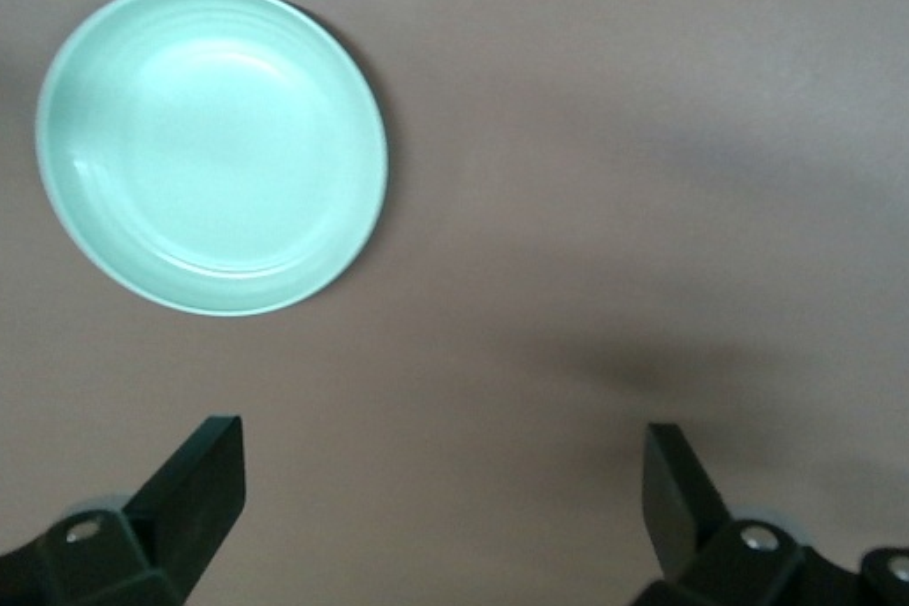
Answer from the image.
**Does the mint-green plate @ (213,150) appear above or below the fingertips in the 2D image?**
above

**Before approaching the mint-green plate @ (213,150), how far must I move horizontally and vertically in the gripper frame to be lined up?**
left 15.8cm; up 7.2cm

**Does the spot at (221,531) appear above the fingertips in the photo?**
no

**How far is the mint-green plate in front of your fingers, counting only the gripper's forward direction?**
25.9cm

